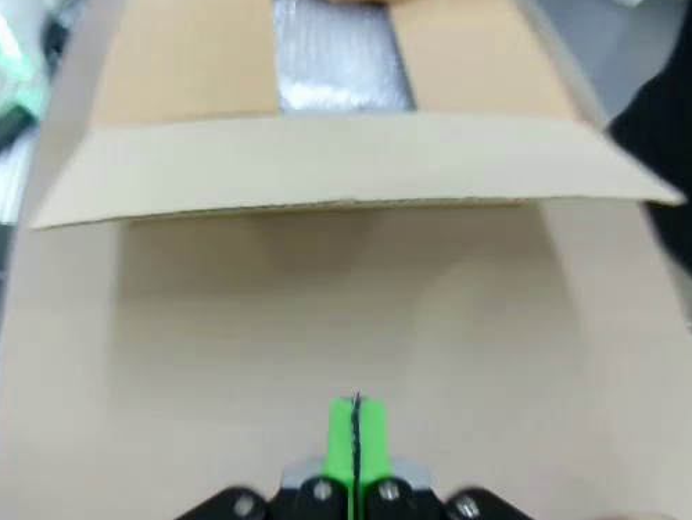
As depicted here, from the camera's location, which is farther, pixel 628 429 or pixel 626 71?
pixel 626 71

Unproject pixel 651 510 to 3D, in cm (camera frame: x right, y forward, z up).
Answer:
(24.2, 30.7, -19.2)

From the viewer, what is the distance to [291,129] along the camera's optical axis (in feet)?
0.910

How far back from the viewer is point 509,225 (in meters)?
0.420

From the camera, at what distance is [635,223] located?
0.445 meters

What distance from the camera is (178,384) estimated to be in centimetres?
32.0

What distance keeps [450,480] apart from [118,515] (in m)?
0.221

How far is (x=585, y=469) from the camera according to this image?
32.2 centimetres

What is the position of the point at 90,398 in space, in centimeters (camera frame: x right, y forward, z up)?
(-17.5, 30.5, -9.4)

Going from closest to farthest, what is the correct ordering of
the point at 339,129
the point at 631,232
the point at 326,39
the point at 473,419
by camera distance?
the point at 339,129
the point at 473,419
the point at 326,39
the point at 631,232

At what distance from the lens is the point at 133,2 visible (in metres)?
0.358

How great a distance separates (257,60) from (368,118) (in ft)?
0.318

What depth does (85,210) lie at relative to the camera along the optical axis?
0.196m

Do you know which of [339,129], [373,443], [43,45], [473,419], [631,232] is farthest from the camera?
[43,45]

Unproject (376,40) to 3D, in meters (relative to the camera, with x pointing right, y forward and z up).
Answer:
(0.025, 0.379, 0.177)

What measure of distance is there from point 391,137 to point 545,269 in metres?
0.208

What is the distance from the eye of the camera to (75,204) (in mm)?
201

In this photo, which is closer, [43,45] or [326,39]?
[326,39]

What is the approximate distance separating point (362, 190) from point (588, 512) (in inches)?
11.37

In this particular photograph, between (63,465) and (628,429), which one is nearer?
(63,465)

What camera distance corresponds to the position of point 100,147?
262 mm

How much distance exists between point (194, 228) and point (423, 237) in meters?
0.182

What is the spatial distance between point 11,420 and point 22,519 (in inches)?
2.81
